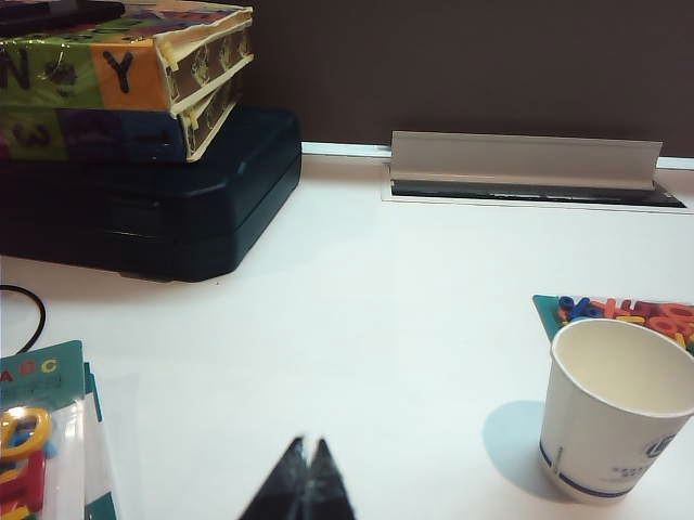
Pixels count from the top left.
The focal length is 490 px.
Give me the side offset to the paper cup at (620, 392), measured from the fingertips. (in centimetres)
Maybe 16.6 centimetres right.
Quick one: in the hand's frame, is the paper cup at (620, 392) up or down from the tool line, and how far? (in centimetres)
Move 13.3 centimetres down.
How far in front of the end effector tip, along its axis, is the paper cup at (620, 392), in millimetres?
Around 158 millimetres forward.
